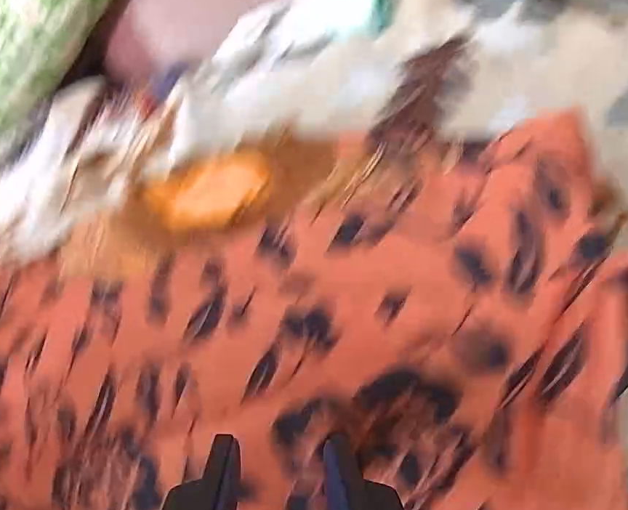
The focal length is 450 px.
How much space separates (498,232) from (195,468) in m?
0.156

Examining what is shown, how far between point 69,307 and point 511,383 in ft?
0.857

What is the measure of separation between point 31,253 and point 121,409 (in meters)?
0.258

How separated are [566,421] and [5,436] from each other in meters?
0.307

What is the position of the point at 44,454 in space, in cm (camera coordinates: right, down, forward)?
(-15.0, 10.7, 19.7)

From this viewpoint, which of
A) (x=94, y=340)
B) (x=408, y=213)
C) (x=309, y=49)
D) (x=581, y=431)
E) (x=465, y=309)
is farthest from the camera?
(x=309, y=49)

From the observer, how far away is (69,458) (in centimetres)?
18.8

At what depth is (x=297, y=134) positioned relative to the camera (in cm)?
27.0

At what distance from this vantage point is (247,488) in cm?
15.0

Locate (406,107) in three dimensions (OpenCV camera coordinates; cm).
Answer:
(6.0, -9.5, 27.2)

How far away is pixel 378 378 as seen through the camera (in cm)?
16.3

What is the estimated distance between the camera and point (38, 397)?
229 millimetres

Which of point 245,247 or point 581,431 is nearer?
point 581,431

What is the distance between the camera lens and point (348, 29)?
0.360 meters

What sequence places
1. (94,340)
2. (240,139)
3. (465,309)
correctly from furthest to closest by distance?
(240,139) > (94,340) > (465,309)

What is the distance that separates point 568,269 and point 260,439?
136 millimetres

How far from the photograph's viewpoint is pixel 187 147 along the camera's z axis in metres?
0.338

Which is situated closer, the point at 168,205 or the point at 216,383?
the point at 216,383

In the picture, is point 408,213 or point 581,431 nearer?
point 581,431

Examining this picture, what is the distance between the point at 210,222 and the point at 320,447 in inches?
6.19

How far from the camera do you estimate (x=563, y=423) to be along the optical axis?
128mm

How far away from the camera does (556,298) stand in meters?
0.148

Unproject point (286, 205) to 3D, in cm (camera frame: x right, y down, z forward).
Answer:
(-1.5, -2.8, 24.6)
